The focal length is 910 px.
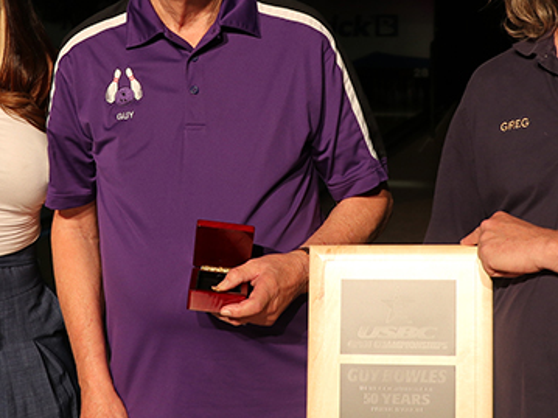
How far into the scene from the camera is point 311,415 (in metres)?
1.10

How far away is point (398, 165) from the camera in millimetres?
6744

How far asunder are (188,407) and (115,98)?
1.40 feet

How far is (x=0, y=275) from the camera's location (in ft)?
4.35

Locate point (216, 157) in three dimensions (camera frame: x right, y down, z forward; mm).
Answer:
(-82, -68, 1198)

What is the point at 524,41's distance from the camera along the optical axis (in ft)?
3.98

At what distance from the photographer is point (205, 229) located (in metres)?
1.08

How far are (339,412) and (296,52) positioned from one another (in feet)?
1.57

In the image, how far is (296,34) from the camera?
1235 millimetres

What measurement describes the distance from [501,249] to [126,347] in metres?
0.52

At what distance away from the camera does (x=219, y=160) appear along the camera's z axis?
1197 millimetres

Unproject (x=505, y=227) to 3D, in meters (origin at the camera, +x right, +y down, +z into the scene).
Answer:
(0.27, 0.02, 1.08)

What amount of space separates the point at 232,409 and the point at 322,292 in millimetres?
241

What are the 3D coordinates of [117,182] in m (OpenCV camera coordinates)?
(-0.22, -0.04, 1.23)

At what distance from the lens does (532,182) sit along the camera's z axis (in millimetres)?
1112

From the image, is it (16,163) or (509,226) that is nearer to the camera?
(509,226)

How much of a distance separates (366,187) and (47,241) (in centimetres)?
337

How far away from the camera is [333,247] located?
1.10 metres

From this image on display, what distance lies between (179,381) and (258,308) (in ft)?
0.65
